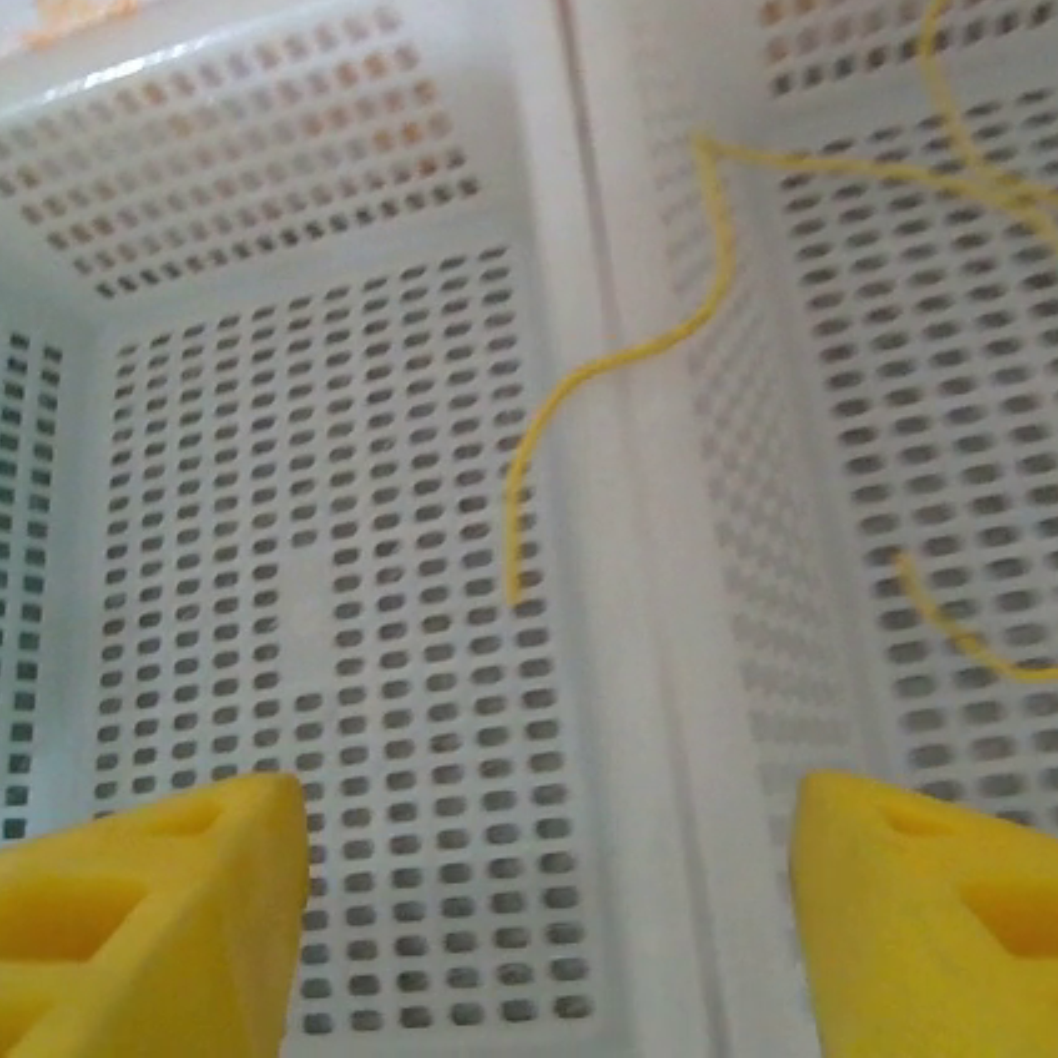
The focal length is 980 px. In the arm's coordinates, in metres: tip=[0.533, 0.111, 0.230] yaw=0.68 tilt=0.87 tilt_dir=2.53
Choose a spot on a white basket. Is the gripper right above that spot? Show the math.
White basket: at (899, 383)
Spot straight below the gripper: (714, 822)
Error right in the image ≈ 0.050 m
Error up in the image ≈ 0.127 m
Image right, in the arm's axes = (cos(yaw), sin(yaw)) = (cos(0.68), sin(0.68)) = (0.778, 0.629)
Image up, in the arm's axes = (-sin(yaw), cos(yaw)) = (-0.629, 0.778)
Move = error right * image right + error up * image up = 0.050 * (0.778, 0.629) + 0.127 * (-0.629, 0.778) = (-0.041, 0.130) m
New position = tip + move = (0.533, 0.111) + (-0.041, 0.130) = (0.492, 0.241) m
Distance to move = sqrt((-0.041)^2 + 0.130^2) = 0.136 m
Lined up (within 0.02 m)? 0.136 >= 0.02, so no
